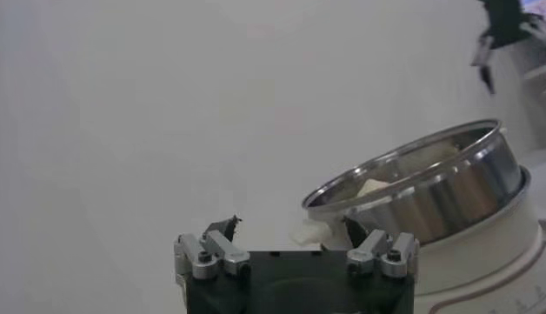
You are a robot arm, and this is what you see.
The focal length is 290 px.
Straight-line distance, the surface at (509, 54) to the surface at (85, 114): one hundred twenty-two centimetres.
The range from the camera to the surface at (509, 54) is ninety-one centimetres.
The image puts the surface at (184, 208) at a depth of sixty-five centimetres.
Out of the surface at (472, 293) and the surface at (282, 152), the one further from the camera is the surface at (282, 152).
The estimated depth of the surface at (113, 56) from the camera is sixty-five centimetres.
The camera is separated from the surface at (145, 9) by sixty-seven centimetres.
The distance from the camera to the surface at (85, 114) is sixty-two centimetres.
